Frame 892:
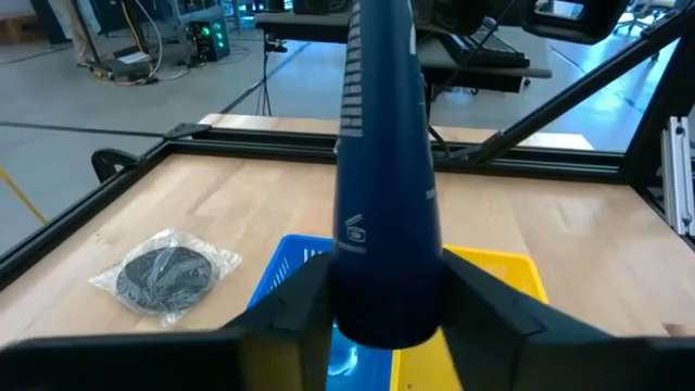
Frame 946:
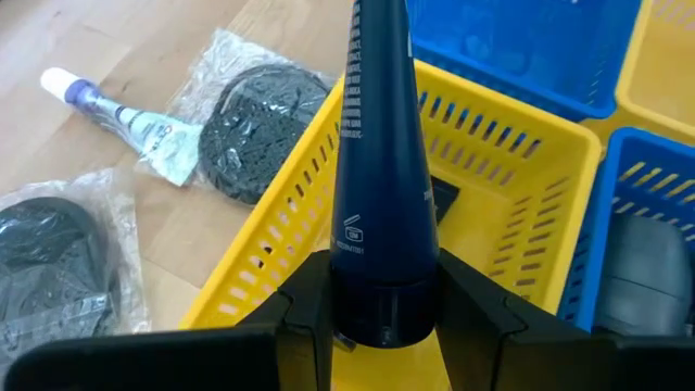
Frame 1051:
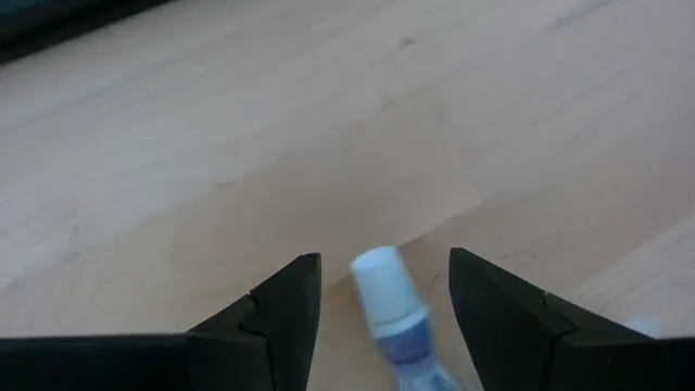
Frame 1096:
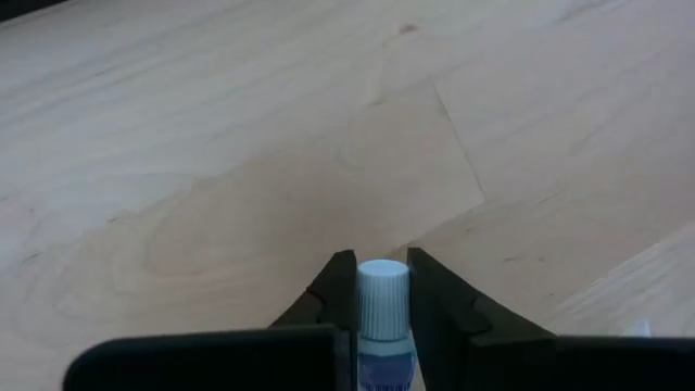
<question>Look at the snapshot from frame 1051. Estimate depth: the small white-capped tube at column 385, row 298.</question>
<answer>Around 113 mm</answer>
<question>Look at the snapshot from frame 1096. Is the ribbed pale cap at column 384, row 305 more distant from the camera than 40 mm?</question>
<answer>Yes</answer>
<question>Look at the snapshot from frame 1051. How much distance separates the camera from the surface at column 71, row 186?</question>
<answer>Around 113 mm</answer>
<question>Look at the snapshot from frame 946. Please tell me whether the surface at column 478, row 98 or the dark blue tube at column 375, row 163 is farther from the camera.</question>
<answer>The surface at column 478, row 98</answer>
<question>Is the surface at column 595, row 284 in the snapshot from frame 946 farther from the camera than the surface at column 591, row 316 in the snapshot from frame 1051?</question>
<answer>Yes</answer>
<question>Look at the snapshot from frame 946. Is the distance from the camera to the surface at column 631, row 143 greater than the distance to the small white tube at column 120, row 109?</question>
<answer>No</answer>
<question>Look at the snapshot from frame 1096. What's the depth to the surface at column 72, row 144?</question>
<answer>Around 103 mm</answer>
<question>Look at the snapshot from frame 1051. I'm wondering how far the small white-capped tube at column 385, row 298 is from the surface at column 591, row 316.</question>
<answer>Around 59 mm</answer>
